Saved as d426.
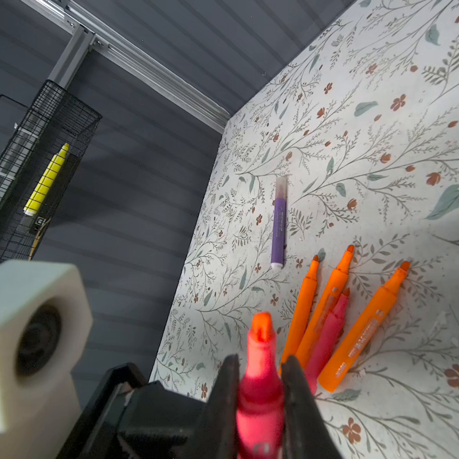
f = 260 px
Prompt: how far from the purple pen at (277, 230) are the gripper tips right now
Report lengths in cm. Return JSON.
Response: {"value_cm": 25.2}

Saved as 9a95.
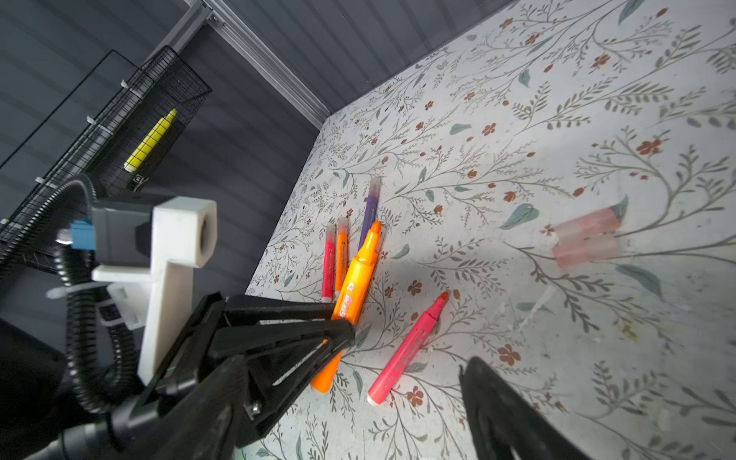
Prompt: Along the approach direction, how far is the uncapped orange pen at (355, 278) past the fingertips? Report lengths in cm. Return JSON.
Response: {"value_cm": 7.1}

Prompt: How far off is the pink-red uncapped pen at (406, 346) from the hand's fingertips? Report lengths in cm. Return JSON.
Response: {"value_cm": 16.5}

